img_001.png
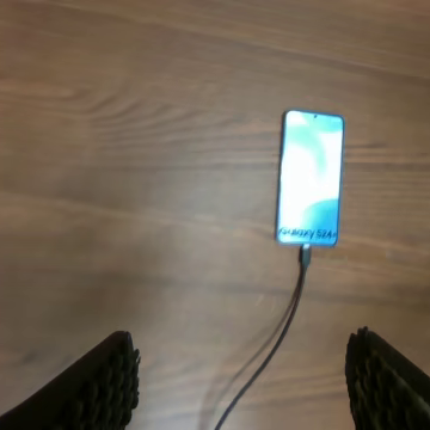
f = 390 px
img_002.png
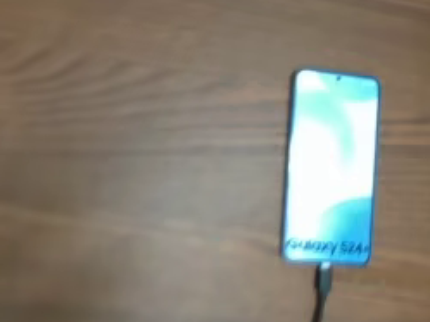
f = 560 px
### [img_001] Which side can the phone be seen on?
right

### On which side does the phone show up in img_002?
right

